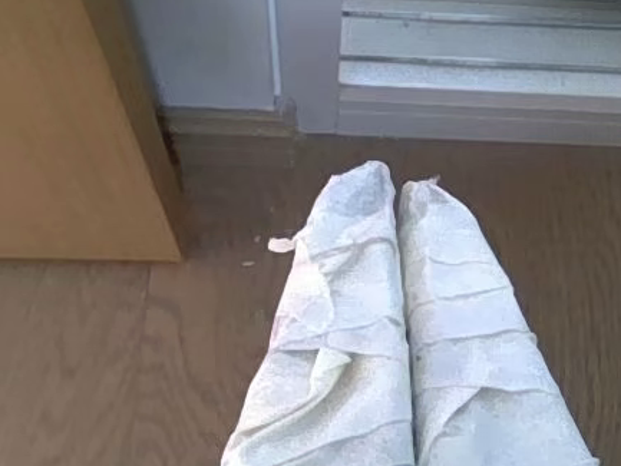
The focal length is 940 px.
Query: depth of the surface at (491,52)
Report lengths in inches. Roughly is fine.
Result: About 29 inches
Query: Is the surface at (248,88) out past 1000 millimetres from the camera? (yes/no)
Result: No
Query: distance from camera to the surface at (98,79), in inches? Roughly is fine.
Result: About 18 inches
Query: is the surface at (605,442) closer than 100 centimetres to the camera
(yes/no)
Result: Yes
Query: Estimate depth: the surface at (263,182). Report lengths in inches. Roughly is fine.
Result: About 30 inches
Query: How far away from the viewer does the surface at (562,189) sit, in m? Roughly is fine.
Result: About 0.78 metres
